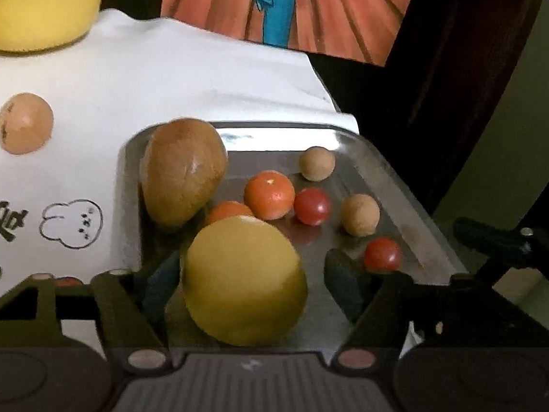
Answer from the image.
Prompt: How broad is the brown potato @ (x=182, y=166)?
Response: 4.8 centimetres

Prompt: Tell me the distance from the viewpoint to the brown potato @ (x=182, y=166).
Response: 19.4 centimetres

Prompt: the depth at the metal tray?
Response: 28.9 centimetres

